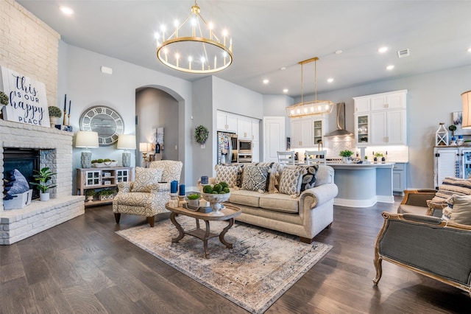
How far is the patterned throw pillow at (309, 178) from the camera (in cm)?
311.3
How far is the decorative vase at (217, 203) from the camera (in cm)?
237.7
